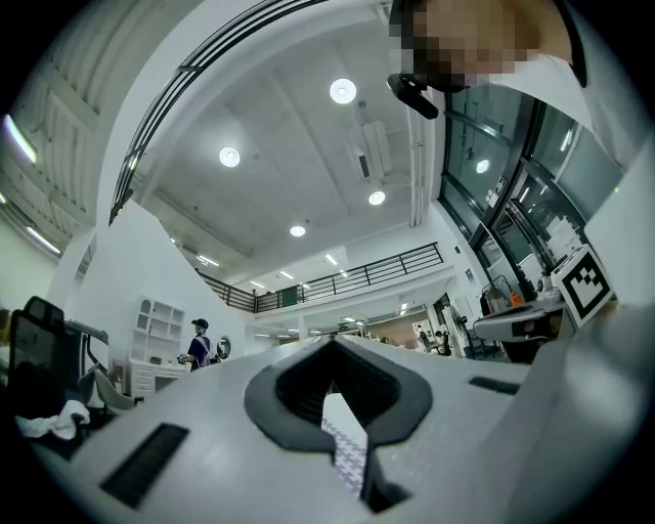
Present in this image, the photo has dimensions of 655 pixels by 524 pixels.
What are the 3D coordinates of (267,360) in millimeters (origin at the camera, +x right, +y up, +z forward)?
(-32, -51, 69)

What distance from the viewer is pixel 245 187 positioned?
13.844ft

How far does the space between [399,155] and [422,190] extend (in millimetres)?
1385

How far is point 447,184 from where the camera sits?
12.429ft

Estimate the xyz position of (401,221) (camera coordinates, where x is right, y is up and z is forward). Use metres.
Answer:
(2.879, 1.596, 5.706)

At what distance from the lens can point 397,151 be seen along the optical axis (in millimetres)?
3690

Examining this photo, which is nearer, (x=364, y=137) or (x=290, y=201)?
(x=364, y=137)

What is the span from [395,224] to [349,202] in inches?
81.56

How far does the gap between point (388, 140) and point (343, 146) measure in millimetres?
1252

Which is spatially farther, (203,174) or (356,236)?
(356,236)

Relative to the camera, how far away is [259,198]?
4.62 meters

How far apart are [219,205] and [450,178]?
7.30 meters

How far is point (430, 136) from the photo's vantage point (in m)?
2.82

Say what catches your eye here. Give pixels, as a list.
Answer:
- towel [350,452]

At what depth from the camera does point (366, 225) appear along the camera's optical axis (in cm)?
580.6

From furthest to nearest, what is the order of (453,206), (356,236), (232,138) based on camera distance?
(356,236)
(453,206)
(232,138)

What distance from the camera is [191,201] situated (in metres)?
4.02

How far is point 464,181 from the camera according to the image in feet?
10.05
